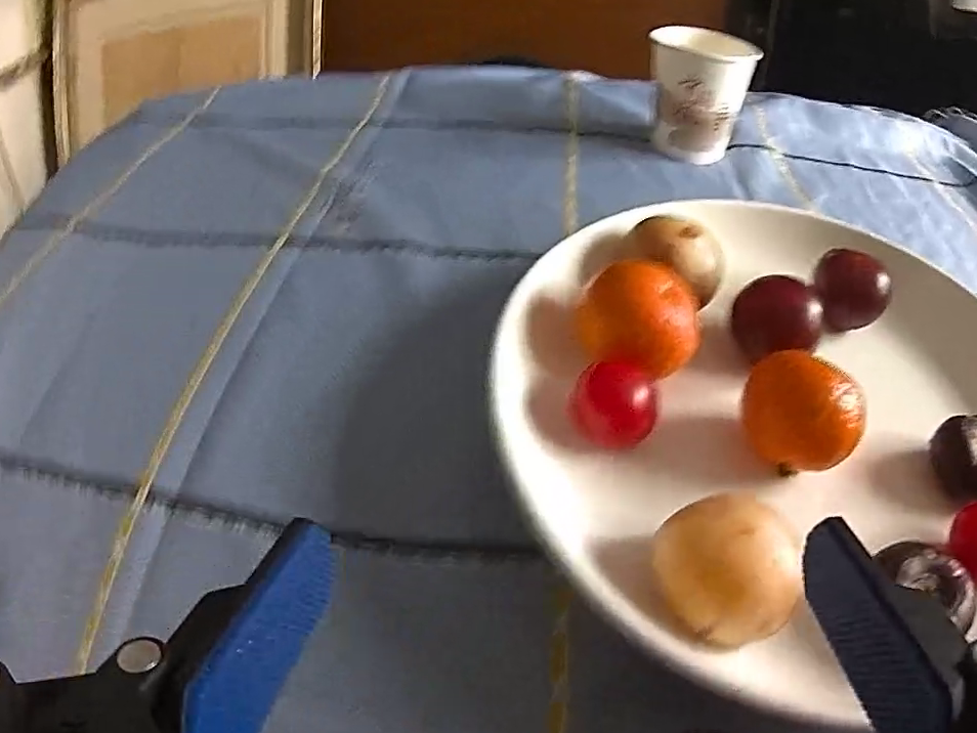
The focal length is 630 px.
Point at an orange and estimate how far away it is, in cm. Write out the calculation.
Position in the image: (635, 313)
Edge pixels: (579, 298), (699, 332)
Size in pixels = sqrt((699 - 579)**2 + (332 - 298)**2) = 125 px
Physical size ~ 4.6 cm
Distance = focal length * physical size / size in pixels = 630 * 4.6 / 125 = 23.2 cm
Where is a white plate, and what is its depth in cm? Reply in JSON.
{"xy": [936, 354], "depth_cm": 27.7}
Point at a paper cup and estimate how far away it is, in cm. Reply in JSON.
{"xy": [704, 68], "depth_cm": 36.8}
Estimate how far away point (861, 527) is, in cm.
20.9
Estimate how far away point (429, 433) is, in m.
0.232
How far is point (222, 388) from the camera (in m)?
0.236
